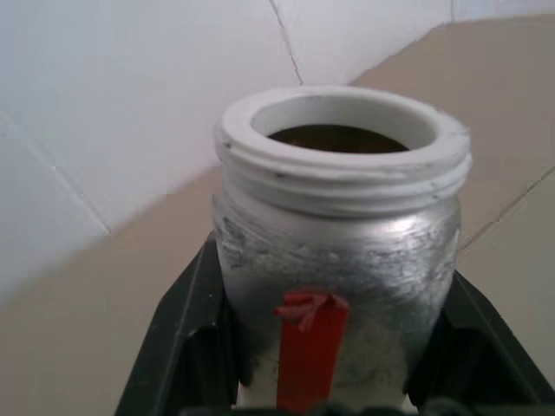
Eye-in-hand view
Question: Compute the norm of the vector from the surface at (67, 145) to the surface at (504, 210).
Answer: Around 50.9 cm.

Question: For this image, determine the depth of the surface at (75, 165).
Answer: The camera is 46.7 cm from the surface at (75, 165).

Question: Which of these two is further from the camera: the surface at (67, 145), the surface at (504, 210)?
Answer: It's the surface at (67, 145).

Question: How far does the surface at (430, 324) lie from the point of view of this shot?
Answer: Around 6.1 cm.

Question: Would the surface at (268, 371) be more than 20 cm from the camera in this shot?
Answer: Nope.

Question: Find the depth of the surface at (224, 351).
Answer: I'd estimate 6.2 cm.

